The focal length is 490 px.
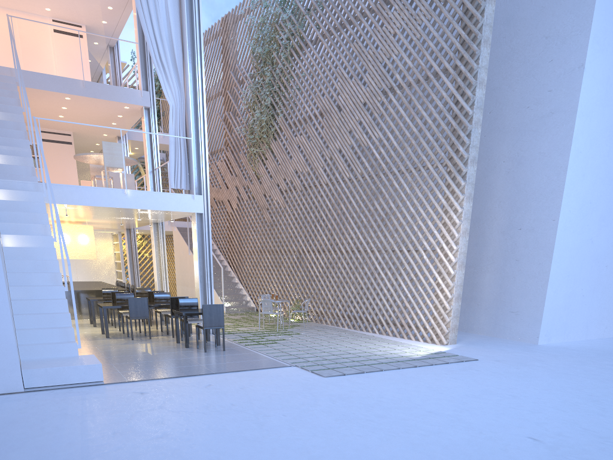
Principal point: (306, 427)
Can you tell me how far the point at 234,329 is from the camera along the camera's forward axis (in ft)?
19.0

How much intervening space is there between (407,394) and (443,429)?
0.69m

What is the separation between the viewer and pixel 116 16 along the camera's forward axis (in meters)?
6.38

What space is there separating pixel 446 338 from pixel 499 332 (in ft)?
3.07

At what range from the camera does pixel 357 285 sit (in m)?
5.84

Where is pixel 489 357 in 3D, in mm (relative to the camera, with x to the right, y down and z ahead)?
(1637, -629, 4410)

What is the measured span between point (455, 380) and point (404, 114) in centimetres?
306

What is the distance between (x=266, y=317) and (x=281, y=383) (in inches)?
154

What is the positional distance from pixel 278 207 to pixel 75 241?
2.71 m

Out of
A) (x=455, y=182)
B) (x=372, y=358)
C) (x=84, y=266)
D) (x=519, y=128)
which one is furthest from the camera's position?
(x=84, y=266)

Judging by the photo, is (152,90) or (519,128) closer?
(519,128)

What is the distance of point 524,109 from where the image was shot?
4.93 m

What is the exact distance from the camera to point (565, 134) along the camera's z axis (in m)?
4.62

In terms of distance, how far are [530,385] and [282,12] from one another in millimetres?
5794

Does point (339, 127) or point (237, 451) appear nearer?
point (237, 451)

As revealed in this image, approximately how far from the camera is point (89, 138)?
782cm

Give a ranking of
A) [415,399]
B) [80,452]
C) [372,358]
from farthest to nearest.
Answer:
[372,358], [415,399], [80,452]

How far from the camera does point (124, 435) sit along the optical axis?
2.33 m

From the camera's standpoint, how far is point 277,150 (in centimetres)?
665

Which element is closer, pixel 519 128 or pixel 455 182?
pixel 455 182

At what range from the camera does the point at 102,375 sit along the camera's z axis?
3273 millimetres

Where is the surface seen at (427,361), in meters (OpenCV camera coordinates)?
(1.02, -0.56, 4.15)

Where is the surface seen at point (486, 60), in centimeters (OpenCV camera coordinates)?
(157, -321, 429)
